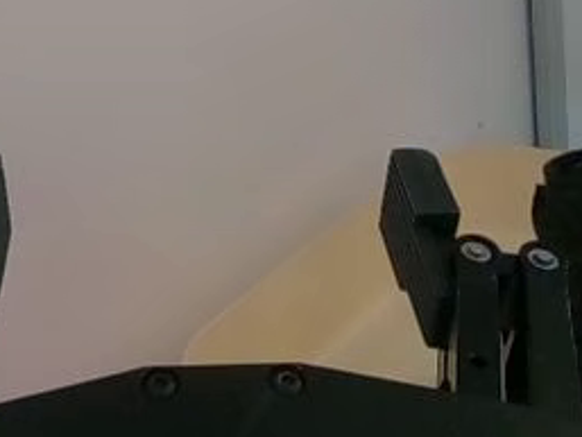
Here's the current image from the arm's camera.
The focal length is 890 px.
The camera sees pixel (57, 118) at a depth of 48 centimeters.
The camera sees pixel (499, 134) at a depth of 97 centimeters.
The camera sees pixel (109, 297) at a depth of 54 centimeters.
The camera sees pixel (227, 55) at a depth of 59 centimeters.
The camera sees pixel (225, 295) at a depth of 63 centimeters.
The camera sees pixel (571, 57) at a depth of 97 centimeters.
